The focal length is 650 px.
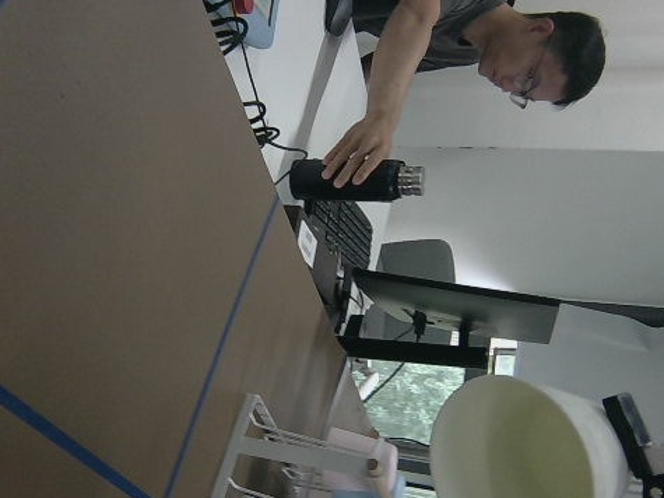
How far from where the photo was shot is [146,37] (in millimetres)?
539

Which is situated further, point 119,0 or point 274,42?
point 274,42

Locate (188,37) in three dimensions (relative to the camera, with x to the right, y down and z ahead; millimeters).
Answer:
(-131, -193, 600)

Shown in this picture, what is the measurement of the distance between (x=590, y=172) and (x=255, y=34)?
1736 mm

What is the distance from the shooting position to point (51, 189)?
444mm

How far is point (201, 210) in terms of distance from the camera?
0.642m

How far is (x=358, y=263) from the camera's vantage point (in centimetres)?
147.0

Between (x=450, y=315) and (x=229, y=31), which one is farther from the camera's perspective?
(x=450, y=315)

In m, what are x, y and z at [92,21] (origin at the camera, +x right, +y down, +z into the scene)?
(-0.174, -0.165, 0.476)

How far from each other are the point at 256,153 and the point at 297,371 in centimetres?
32.8

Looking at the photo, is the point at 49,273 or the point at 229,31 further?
the point at 229,31

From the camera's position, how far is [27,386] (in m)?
0.429

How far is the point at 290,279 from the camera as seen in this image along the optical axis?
2.874ft

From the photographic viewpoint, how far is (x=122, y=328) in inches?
20.70

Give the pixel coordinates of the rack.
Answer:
(287, 490)

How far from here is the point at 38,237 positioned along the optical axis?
434 millimetres

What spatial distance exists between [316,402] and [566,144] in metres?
1.630

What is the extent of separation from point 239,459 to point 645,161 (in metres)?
1.949
